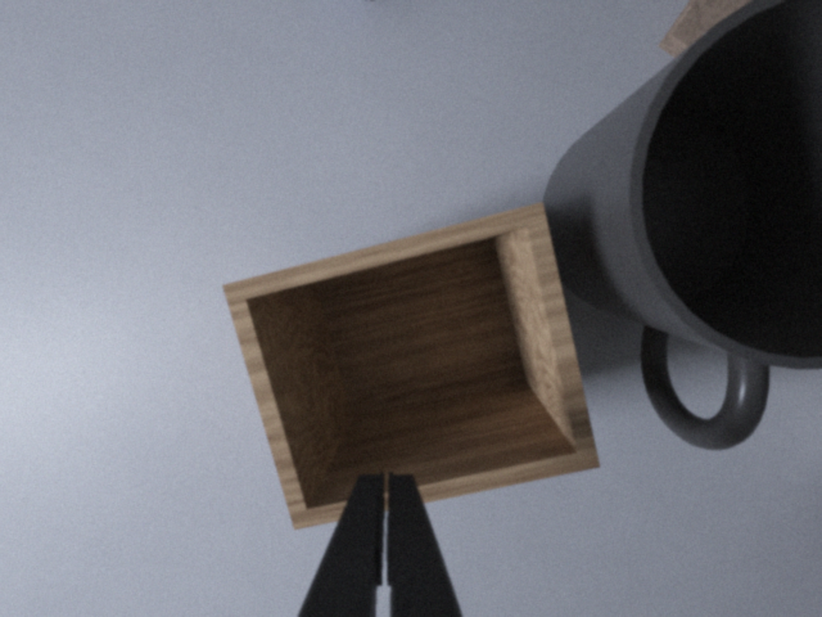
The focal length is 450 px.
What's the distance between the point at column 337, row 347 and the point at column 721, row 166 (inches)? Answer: 7
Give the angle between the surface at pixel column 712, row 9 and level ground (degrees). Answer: 0
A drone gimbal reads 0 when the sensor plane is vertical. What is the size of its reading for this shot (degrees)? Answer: 82
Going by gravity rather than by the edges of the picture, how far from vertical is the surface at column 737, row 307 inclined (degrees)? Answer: 0
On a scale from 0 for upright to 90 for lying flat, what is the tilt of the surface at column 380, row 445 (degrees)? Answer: 0
